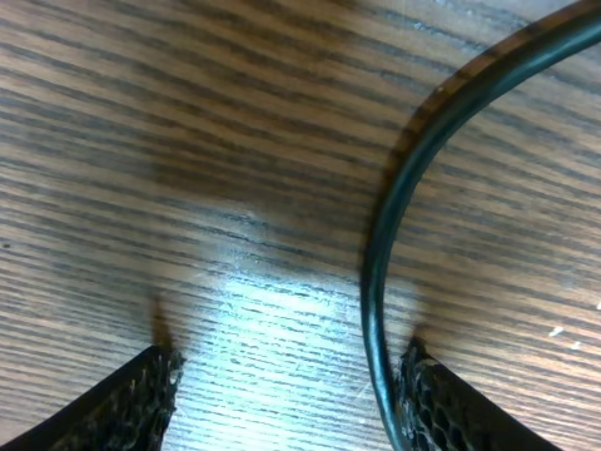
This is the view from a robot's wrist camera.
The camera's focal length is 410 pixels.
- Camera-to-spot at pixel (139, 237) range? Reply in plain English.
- Roughly 0.080 m from the viewpoint.
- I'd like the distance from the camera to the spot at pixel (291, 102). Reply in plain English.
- Somewhere near 0.067 m.
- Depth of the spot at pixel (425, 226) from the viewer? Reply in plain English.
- Maybe 0.077 m.
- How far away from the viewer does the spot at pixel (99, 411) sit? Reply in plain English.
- The depth is 0.064 m.
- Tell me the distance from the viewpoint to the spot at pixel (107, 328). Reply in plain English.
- About 0.092 m from the camera.
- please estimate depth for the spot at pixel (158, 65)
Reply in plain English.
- About 0.064 m.
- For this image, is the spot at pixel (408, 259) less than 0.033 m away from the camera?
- No
